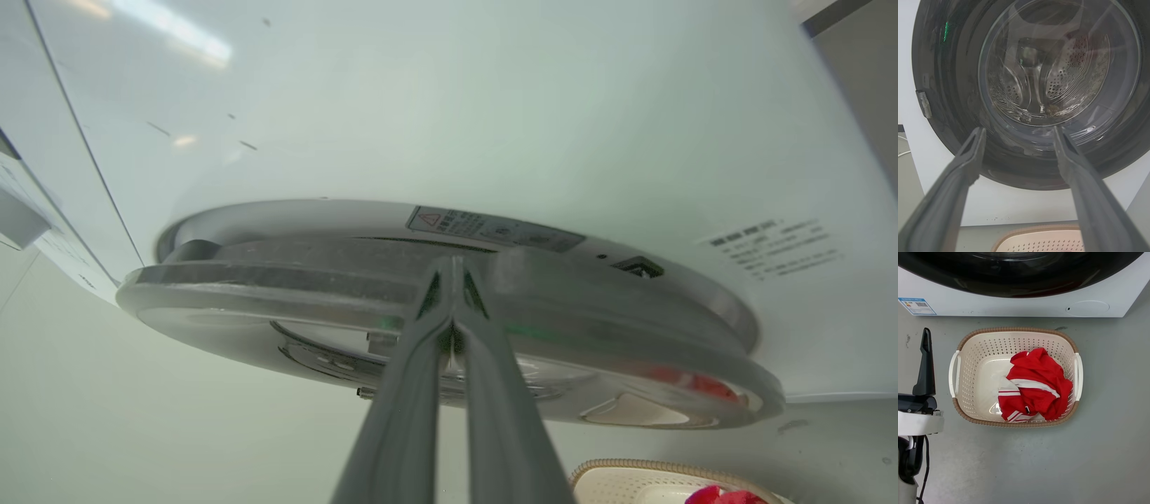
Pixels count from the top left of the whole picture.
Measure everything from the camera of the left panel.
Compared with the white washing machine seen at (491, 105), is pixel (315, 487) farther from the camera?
yes
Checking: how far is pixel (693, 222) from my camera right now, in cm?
13 cm
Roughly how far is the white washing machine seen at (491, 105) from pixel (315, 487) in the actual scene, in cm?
57 cm
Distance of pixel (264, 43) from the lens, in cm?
9 cm
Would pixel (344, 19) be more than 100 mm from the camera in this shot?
no
